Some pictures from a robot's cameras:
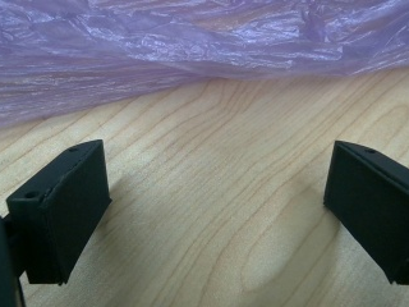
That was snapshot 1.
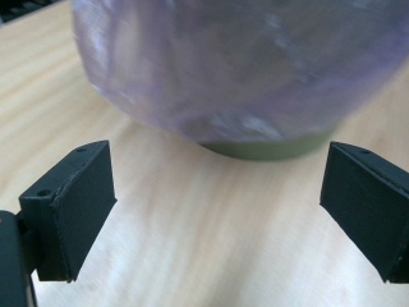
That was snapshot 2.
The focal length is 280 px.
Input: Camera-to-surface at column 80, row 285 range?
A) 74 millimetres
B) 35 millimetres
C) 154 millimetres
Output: C
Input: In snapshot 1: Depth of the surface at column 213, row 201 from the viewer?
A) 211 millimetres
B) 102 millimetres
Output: B
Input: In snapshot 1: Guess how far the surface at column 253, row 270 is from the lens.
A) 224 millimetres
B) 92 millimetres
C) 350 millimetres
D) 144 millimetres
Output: B
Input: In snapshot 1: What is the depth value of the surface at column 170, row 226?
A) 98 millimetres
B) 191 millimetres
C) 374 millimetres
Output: A
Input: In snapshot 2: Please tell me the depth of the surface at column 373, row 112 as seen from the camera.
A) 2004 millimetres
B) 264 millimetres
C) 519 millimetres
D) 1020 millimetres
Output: B
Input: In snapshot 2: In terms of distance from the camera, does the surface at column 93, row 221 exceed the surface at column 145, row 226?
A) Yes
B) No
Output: B
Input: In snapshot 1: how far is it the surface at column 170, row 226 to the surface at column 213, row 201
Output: 18 millimetres
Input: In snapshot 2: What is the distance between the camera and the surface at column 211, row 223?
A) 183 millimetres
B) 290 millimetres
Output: A
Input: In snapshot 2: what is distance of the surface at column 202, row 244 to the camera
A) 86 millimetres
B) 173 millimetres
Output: B
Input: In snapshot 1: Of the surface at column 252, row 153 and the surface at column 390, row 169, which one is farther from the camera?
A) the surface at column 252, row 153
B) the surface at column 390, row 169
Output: A
